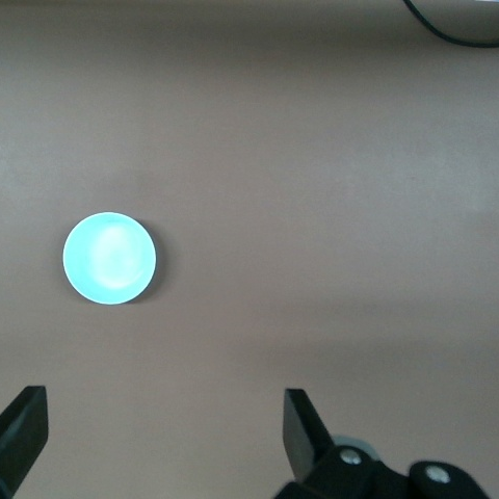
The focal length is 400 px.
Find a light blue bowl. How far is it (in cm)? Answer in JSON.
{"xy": [108, 259], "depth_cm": 55.3}
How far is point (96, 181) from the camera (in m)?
0.556
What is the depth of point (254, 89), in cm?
54.8
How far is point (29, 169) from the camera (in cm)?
55.4
